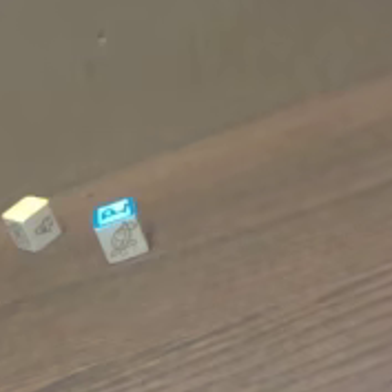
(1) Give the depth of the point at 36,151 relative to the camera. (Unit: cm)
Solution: 60.7
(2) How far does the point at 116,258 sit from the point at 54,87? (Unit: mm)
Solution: 173
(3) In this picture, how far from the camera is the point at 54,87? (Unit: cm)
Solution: 58.5
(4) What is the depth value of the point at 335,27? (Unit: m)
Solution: 0.603
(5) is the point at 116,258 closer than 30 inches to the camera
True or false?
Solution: true
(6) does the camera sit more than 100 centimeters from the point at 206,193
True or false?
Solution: false
